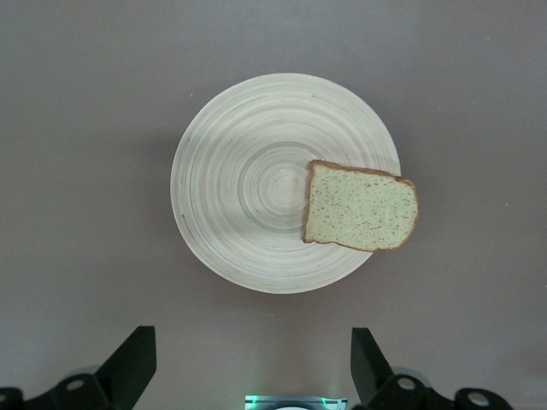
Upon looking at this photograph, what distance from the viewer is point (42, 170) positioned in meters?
0.443

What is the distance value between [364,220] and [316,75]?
0.195m

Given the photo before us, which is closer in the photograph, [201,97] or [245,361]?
[201,97]

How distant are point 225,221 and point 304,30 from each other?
0.263m

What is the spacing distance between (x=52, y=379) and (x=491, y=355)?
78.6 centimetres

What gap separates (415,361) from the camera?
596 mm

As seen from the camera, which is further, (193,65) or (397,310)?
(397,310)

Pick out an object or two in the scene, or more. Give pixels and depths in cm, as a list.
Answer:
- bread [361, 215]: 43.3 cm
- plate [248, 231]: 47.2 cm

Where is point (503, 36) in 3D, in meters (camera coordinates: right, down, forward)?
(0.280, -0.212, 0.404)

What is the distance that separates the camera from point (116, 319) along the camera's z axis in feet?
1.760

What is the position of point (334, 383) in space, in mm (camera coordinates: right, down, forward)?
(108, 324, 609)

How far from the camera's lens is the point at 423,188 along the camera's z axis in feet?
1.559

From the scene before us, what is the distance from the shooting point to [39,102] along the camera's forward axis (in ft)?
1.347

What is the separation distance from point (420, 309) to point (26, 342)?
0.662 m

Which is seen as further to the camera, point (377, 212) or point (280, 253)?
point (280, 253)

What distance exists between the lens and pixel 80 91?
40.8 centimetres

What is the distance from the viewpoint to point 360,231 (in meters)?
0.440

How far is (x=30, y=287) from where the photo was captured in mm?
508
